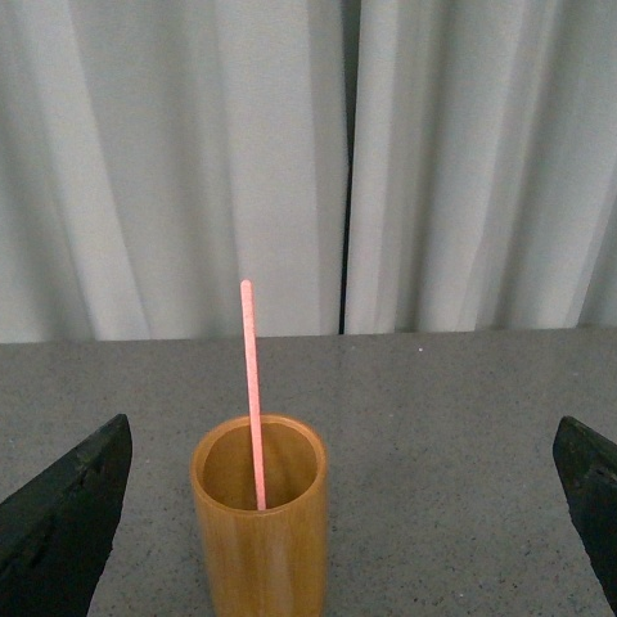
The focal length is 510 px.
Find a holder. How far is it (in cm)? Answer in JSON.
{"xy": [261, 566], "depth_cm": 28.3}
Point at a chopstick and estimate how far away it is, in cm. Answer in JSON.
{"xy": [253, 387], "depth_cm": 32.9}
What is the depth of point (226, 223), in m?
0.619
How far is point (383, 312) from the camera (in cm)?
65.5
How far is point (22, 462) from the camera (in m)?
0.480
